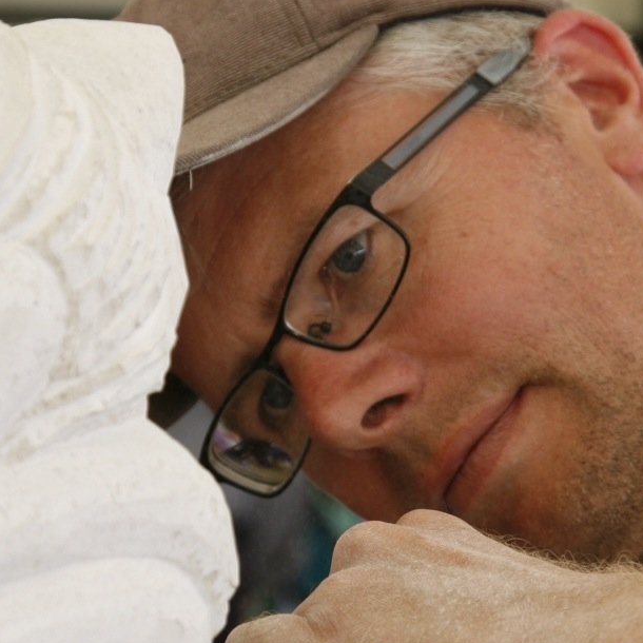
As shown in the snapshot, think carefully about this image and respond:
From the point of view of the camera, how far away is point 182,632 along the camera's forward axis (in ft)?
2.68

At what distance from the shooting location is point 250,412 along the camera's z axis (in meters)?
1.45

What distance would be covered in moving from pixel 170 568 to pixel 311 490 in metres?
0.72

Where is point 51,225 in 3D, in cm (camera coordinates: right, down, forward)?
(-12, -4, 80)

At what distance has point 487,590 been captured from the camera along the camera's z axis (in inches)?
33.6

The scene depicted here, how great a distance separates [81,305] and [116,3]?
2.98 m

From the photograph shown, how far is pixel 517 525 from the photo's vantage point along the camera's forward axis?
1.39 meters

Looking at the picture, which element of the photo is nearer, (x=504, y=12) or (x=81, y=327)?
(x=81, y=327)

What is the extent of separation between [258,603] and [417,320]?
26cm

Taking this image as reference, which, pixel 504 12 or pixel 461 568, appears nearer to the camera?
pixel 461 568

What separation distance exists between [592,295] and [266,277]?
10.4 inches

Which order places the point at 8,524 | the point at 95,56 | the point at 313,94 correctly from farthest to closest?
1. the point at 313,94
2. the point at 95,56
3. the point at 8,524

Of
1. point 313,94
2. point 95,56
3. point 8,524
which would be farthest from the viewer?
point 313,94

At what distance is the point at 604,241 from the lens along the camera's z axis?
1411mm

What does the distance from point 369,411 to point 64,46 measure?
53 cm

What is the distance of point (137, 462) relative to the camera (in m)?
0.82

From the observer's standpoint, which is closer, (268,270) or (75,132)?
(75,132)

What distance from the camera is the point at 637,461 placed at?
1380 mm

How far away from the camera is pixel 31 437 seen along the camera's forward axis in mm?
799

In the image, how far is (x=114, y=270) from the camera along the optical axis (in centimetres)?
82

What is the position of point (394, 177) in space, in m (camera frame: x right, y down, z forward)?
(0.06, -0.11, 1.39)

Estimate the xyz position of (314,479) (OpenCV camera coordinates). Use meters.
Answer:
(-0.01, 0.14, 1.51)

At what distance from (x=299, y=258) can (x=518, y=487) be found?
0.83 feet
